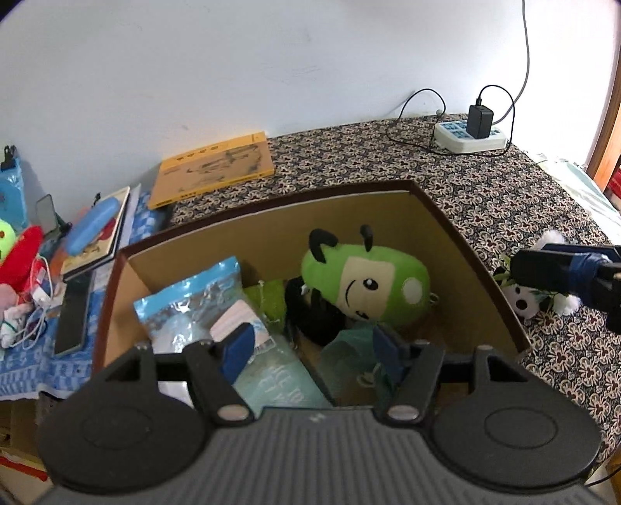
Guess how far the cardboard box near column 467, row 251 is from the lens.
(A) 0.101 metres
(B) 1.028 metres
(C) 0.219 metres
(D) 0.474 metres
Answer: C
How far away from the viewer does the point at column 190, row 368 sit?
(A) 0.127 metres
(B) 0.078 metres
Answer: B
I'm trying to figure out if the point at column 238, row 17 or the point at column 240, row 225 is closer to the camera. Which?
(A) the point at column 240, row 225
(B) the point at column 238, row 17
Answer: A
Judging from the image, how far is the point at column 190, row 368 from the cardboard box near column 467, row 251?
(A) 0.551 metres
(B) 0.219 metres
(C) 0.347 metres
(D) 0.138 metres
Answer: B
